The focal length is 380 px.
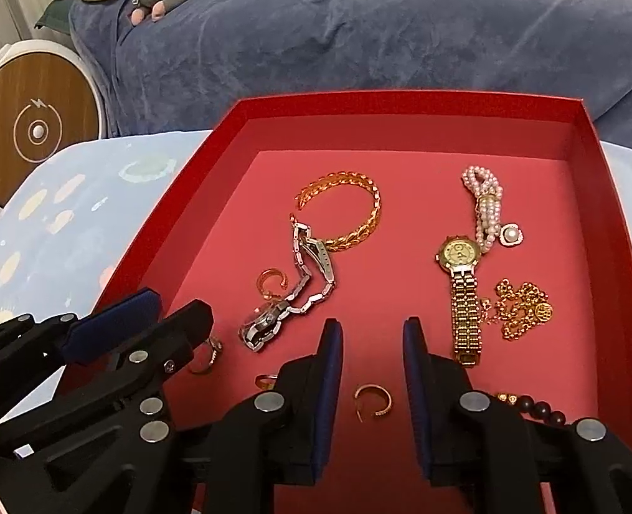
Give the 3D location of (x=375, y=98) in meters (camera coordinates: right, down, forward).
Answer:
(0.036, -0.102, 0.229)

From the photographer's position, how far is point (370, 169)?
25.2 centimetres

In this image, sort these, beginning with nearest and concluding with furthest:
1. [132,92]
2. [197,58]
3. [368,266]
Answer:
[368,266] < [197,58] < [132,92]

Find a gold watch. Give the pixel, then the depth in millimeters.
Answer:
(461,286), 176 millimeters

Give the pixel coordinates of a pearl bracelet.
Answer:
(486,200)

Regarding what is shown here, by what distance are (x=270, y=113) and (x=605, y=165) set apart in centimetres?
22.0

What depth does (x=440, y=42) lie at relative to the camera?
0.573m

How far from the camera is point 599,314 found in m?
0.141

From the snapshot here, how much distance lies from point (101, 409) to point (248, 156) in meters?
0.228

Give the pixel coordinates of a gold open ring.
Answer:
(374,398)

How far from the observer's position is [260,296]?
0.213 metres

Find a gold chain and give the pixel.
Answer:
(524,309)

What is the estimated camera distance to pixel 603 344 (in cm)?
13.2

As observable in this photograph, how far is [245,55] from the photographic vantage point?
74.8 centimetres

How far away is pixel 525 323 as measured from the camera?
0.519 ft

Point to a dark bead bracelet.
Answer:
(536, 407)

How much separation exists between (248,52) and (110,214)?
23.27 inches

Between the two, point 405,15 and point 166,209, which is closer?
point 166,209

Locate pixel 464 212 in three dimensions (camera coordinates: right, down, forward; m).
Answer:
(0.086, -0.025, 0.210)

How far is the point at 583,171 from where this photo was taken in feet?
0.582

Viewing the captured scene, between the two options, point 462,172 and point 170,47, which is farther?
point 170,47

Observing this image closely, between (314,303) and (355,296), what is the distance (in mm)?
22
